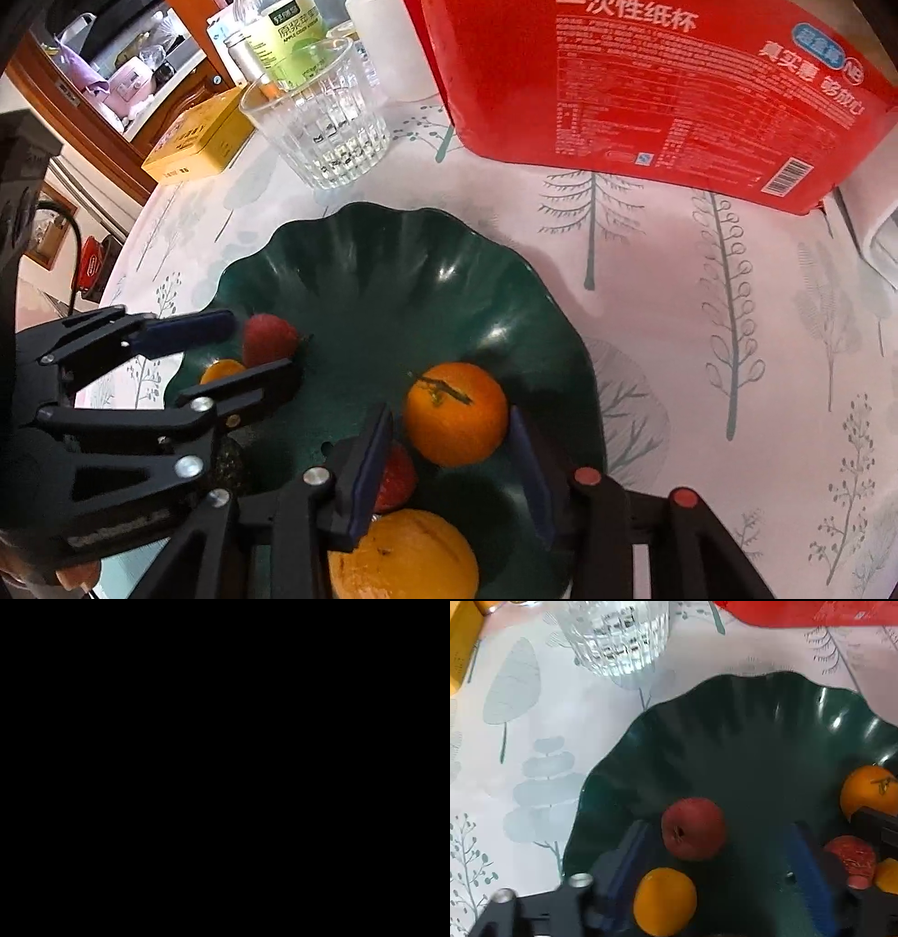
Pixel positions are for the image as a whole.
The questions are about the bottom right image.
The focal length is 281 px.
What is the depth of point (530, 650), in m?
0.190
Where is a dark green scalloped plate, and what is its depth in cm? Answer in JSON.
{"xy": [763, 719], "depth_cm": 17.0}
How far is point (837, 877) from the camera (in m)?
0.077
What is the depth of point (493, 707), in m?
0.170
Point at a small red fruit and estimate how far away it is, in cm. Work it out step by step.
Pixel: (692, 829)
Opposite edges: (661, 832), (725, 826)
Span in the image = sqrt((725 - 661)^2 + (832 - 826)^2) = 64 px
Actual span: about 3.1 cm
Distance from the camera = focal length * actual span / span in the image = 281 * 3.1 / 64 = 13.6 cm
